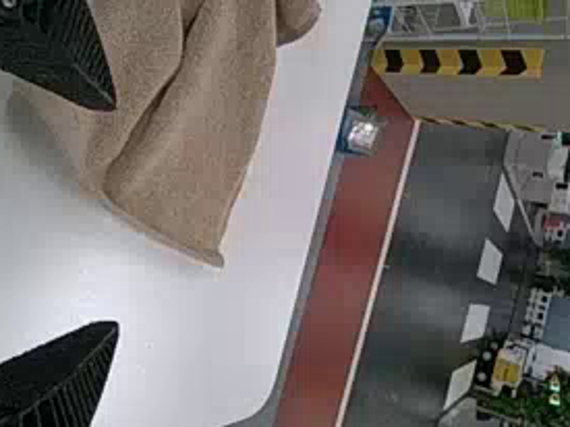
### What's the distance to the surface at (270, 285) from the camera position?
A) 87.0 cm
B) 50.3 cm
B)

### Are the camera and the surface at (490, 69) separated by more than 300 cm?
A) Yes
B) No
B)

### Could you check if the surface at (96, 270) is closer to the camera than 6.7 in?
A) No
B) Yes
A)

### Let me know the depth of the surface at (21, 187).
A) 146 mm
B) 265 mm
B)

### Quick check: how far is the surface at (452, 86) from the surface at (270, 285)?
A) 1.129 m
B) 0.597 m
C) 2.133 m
C)

